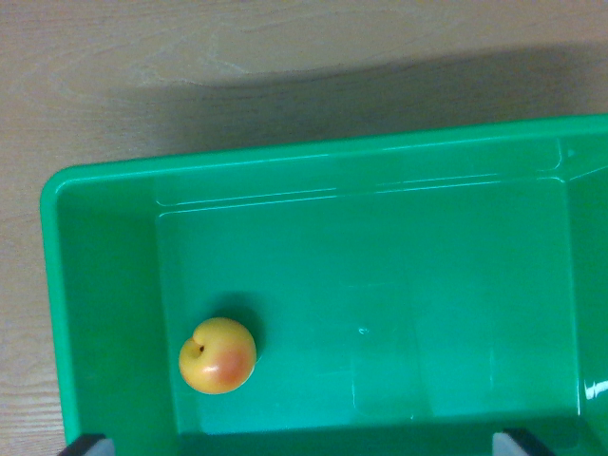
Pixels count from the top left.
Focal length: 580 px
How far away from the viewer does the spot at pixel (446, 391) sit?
491 mm.
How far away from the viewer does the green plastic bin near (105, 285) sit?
426 mm.
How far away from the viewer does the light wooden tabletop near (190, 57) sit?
493 mm.
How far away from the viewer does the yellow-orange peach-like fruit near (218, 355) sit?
450 mm.
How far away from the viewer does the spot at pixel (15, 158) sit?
513 mm.
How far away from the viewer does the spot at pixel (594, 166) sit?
434 mm.
